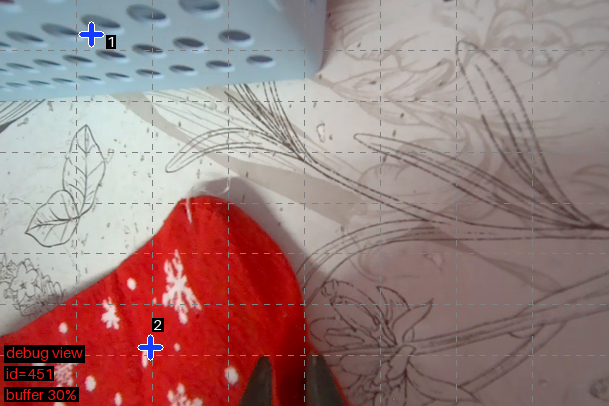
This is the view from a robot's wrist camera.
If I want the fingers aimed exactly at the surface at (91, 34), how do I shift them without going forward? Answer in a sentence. Lining the jaws up with the surface at (91, 34) requires a translation of 2.2in to the left and 3.4in up.
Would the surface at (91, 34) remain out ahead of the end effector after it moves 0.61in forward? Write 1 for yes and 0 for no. 1
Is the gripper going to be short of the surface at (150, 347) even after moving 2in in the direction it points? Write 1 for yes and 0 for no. 0
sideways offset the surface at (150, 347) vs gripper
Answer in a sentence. Relative to the jaws, the side-to-side position of the surface at (150, 347) is 2.1in to the left.
